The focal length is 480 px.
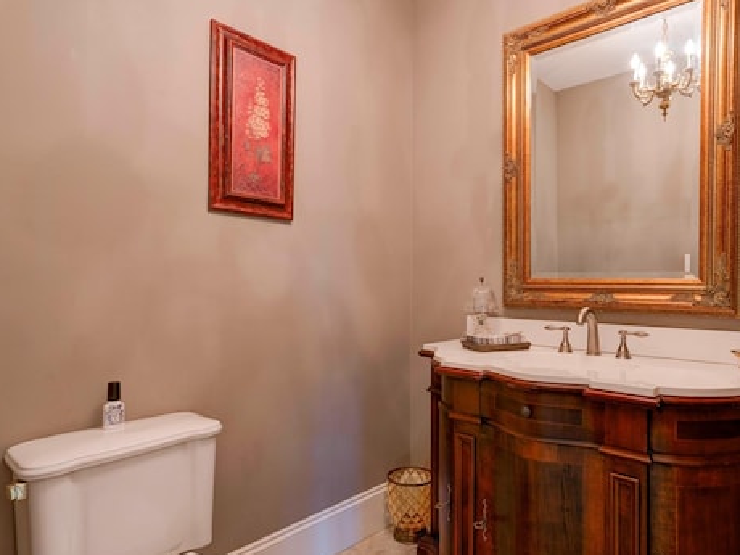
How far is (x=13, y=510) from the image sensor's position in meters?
1.38

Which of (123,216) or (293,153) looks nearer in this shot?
(123,216)

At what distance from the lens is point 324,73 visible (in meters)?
2.13

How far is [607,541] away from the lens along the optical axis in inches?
46.0

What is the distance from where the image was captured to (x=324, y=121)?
213 centimetres

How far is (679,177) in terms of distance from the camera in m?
1.59

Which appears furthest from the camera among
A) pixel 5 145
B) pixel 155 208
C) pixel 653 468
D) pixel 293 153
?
pixel 293 153

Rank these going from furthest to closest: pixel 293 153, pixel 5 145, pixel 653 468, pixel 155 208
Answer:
pixel 293 153 > pixel 155 208 > pixel 5 145 > pixel 653 468

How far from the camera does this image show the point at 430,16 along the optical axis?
245cm

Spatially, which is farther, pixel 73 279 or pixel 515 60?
pixel 515 60

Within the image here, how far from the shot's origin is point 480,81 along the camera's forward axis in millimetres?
2215

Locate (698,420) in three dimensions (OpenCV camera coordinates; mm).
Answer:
(800, 348, 1077)

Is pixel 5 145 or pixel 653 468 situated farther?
pixel 5 145

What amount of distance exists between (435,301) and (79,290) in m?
1.47

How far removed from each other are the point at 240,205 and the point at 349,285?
2.03ft

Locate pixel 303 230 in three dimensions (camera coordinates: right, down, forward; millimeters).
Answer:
(-268, -192, 2041)

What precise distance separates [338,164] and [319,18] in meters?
0.61

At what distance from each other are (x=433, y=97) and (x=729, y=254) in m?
1.53

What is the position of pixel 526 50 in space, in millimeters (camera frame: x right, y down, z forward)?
(679, -973, 2020)

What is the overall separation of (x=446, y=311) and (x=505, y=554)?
1.15 metres

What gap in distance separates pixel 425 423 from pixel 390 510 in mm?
437

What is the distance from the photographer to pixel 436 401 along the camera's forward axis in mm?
1869

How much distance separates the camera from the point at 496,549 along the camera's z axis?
1.43m
